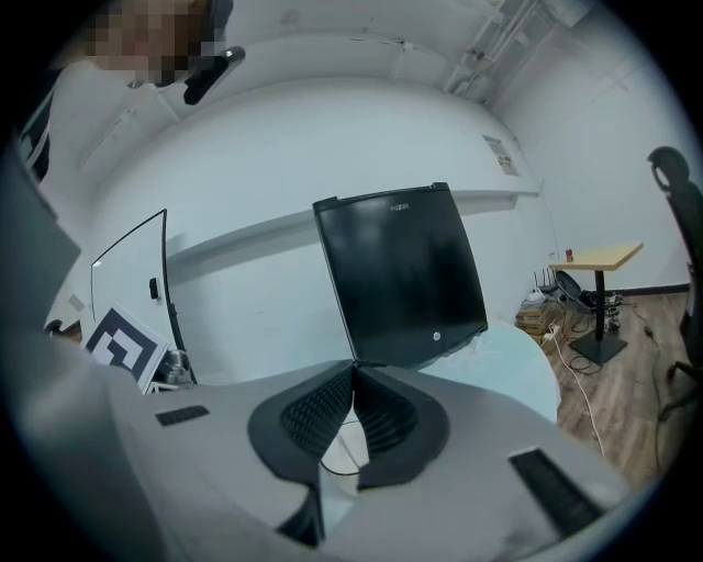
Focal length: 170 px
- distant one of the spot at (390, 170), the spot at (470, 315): The spot at (390, 170)
